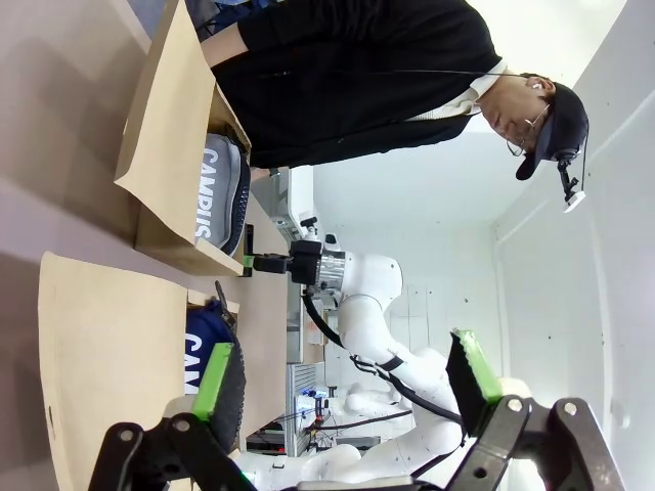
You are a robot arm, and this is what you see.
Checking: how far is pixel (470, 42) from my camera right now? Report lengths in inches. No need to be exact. 23
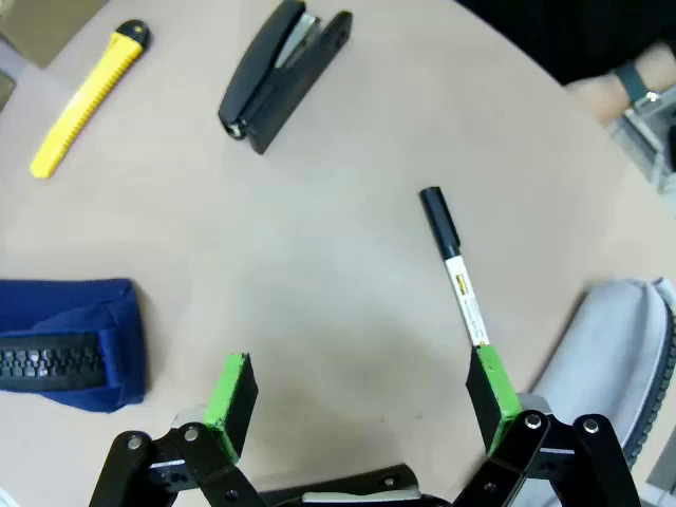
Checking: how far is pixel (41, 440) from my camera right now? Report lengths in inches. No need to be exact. 8
